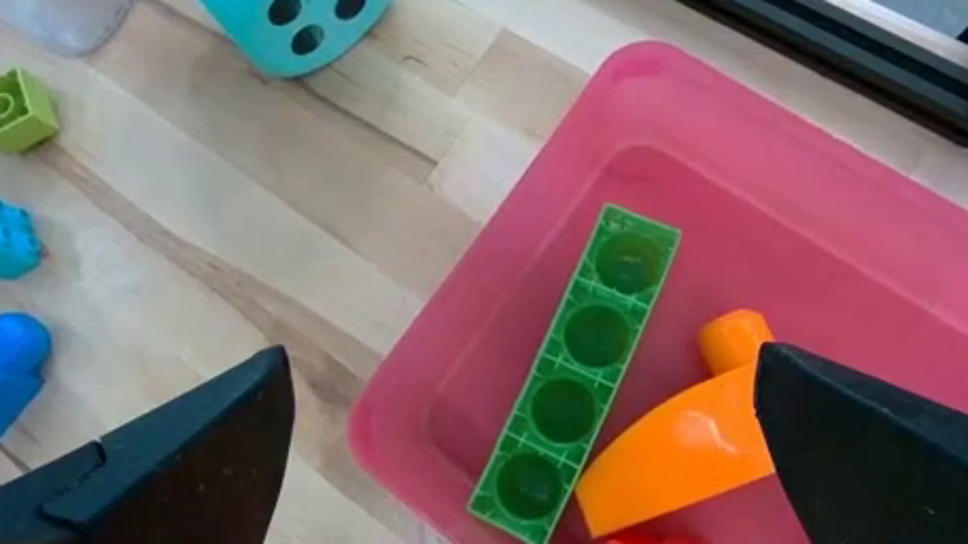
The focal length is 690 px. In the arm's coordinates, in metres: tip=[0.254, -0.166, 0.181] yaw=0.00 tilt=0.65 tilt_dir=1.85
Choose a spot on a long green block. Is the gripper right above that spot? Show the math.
Long green block: at (574, 379)
Where the gripper would land: (590, 424)
Offset right in the picture ≈ -0.005 m
Offset up in the picture ≈ 0.016 m
Picture right, in the arm's axes = (cos(yaw), sin(yaw)) = (cos(0.00), sin(0.00)) = (1.000, 0.000)
Picture up, in the arm's axes = (-sin(yaw), cos(yaw)) = (0.000, 1.000)
Move = offset right * picture right + offset up * picture up = -0.005 * (1.000, 0.000) + 0.016 * (0.000, 1.000) = (-0.005, 0.016) m
New position = tip + move = (0.254, -0.166) + (-0.005, 0.016) = (0.249, -0.150) m
Distance to move = sqrt((-0.005)^2 + 0.016^2) = 0.017 m
Lined up (within 0.02 m)? 0.017 < 0.02, so yes
